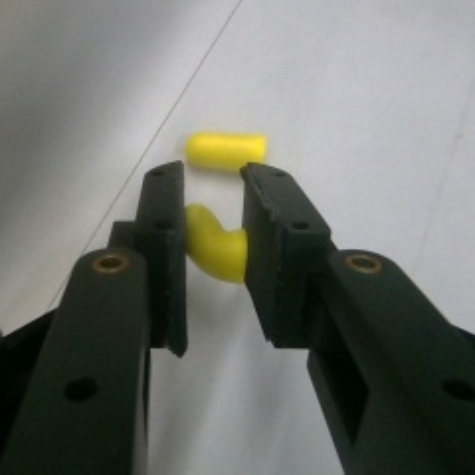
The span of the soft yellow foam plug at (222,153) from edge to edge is 11 mm.
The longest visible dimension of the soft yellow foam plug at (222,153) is 24 mm.
